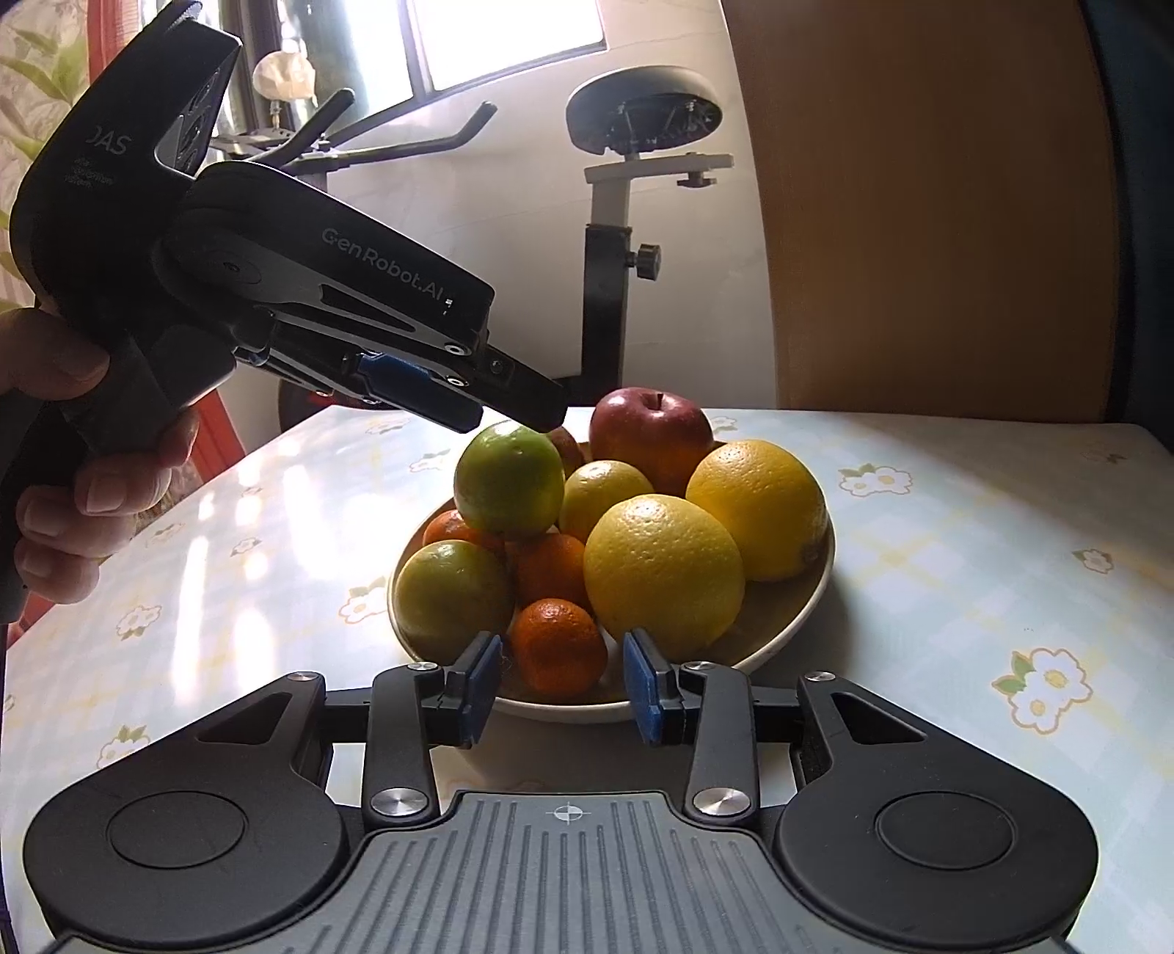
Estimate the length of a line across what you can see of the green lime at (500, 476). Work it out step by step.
Actual span ≈ 4.3 cm
Opposite edges: (456, 469), (563, 486)
Apparent span = √((563 − 456)² + (486 − 469)²) = 108 px
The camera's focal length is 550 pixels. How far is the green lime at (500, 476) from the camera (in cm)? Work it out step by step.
Distance from the camera = focal length × actual span ÷ apparent span = 550 × 4.3 ÷ 108 = 21.9 cm
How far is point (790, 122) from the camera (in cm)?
29.5
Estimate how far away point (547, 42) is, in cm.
88.9
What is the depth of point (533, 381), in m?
0.174
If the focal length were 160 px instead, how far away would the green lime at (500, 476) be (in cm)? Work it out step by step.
Distance from the camera = focal length × actual span ÷ apparent span = 160 × 4.3 ÷ 108 = 6.4 cm
